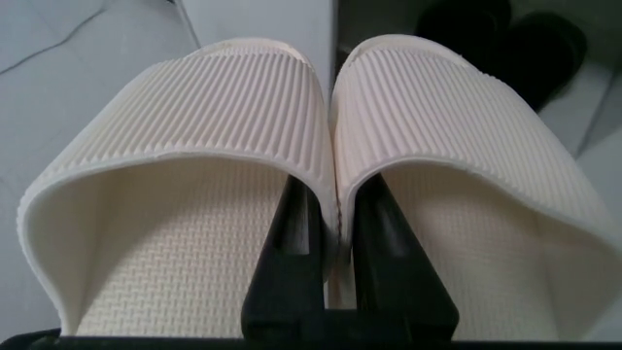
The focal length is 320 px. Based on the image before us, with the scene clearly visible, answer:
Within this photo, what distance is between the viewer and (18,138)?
96.2cm

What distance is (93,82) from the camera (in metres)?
1.043

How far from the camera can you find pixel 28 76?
3.581 feet

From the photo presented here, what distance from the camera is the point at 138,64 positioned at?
104.7cm

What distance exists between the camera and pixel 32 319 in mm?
692

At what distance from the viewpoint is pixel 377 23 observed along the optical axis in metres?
0.518
